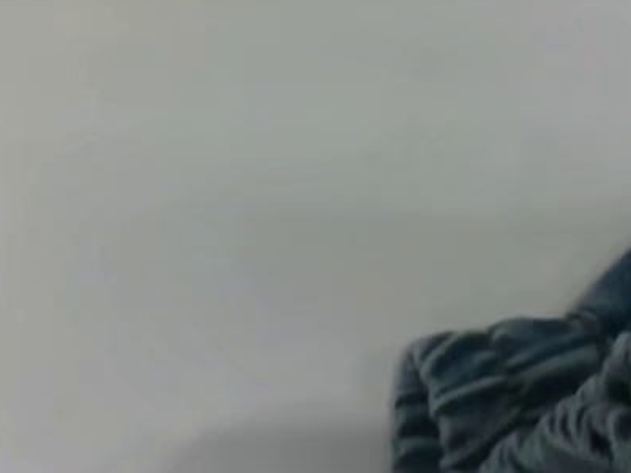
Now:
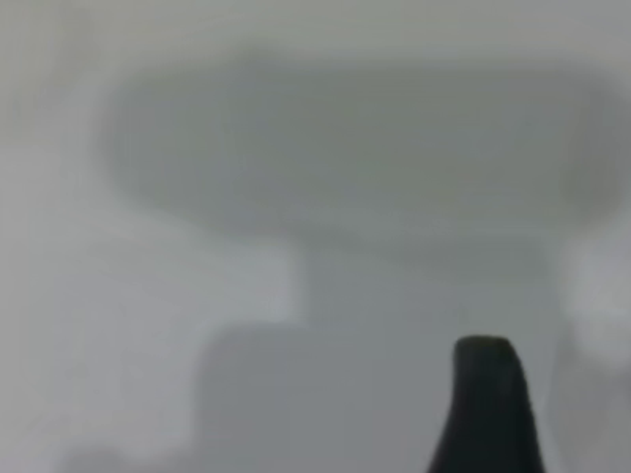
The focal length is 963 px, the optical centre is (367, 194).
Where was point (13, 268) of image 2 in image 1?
out of view
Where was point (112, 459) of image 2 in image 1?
out of view
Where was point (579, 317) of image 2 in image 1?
out of view
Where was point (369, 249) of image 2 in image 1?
out of view
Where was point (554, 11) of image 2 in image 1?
[120, 458]
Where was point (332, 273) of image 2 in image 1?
out of view
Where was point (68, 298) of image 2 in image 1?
out of view
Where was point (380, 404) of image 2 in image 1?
out of view
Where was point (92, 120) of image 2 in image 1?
out of view
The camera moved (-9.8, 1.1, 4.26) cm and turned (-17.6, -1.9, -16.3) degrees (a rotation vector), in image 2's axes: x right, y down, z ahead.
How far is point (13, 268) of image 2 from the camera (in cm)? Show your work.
Same point in image 1: out of view, so can't triangulate
Depth ≈ 19.8 cm
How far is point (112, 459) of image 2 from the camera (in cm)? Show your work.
Same point in image 1: out of view, so can't triangulate
Depth ≈ 19.7 cm
